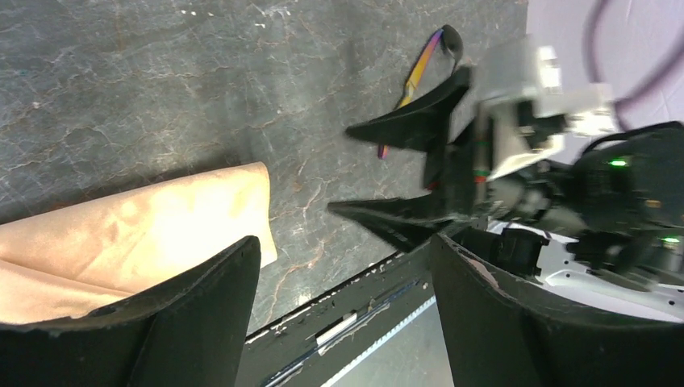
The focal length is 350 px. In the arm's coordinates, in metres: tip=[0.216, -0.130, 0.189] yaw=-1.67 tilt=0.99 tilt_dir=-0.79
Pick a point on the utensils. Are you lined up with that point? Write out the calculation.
Utensils: pixel (419, 71)
Spot straight below the gripper: (197, 192)
Gap right in the picture ≈ 0.317 m
Gap up in the picture ≈ 0.122 m
Picture right, in the arm's axes = (cos(yaw), sin(yaw)) = (cos(-1.67), sin(-1.67)) = (-0.099, -0.995)
Picture up, in the arm's axes = (-sin(yaw), cos(yaw)) = (0.995, -0.099)
Move = gap right × picture right + gap up × picture up = 0.317 × (-0.099, -0.995) + 0.122 × (0.995, -0.099) = (0.090, -0.327) m
Goal = tip + move = (0.216, -0.130) + (0.090, -0.327) = (0.306, -0.457) m
Distance to move = √(0.090² + (-0.327)²) = 0.339 m
Lined up (within 0.02 m)? 0.339 ≥ 0.02, so no
